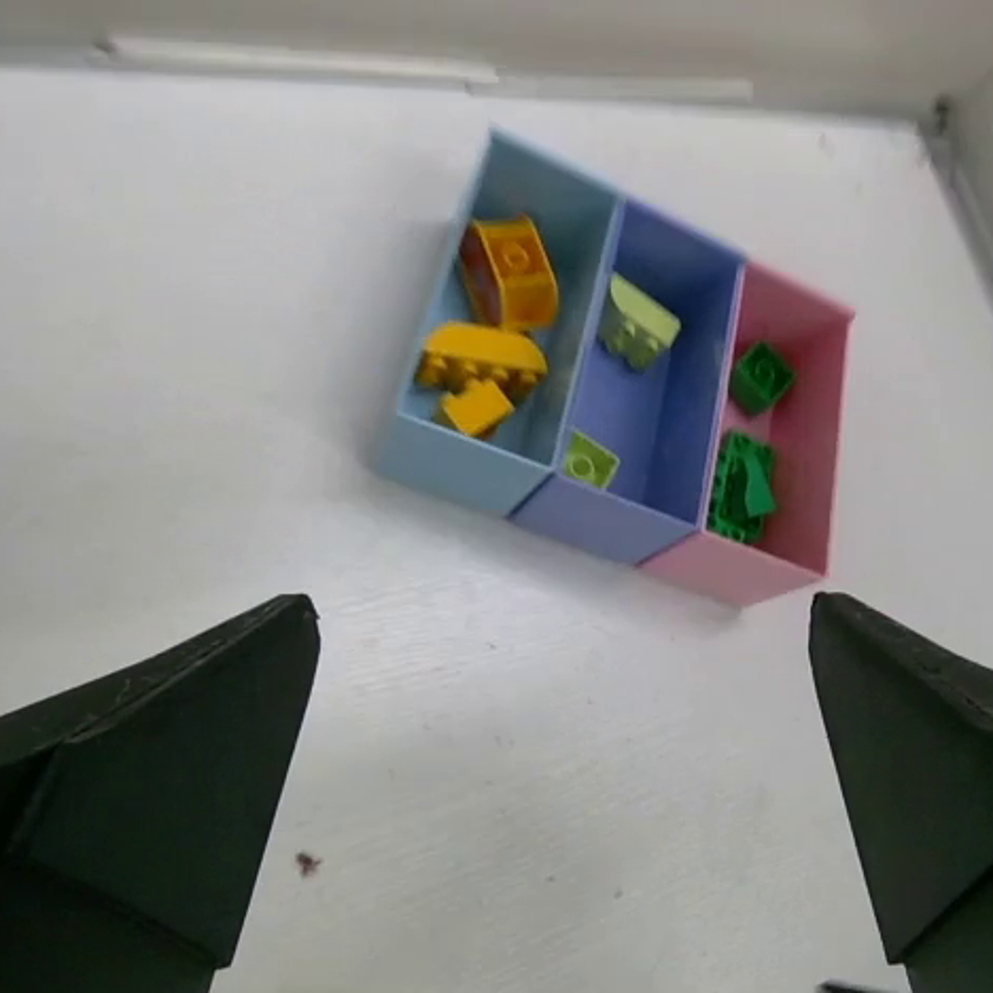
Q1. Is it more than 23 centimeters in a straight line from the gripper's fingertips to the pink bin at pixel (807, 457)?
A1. Yep

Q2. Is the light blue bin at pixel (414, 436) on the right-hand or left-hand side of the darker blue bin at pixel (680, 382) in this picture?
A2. Left

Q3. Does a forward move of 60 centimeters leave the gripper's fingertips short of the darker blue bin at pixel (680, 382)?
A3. Nope

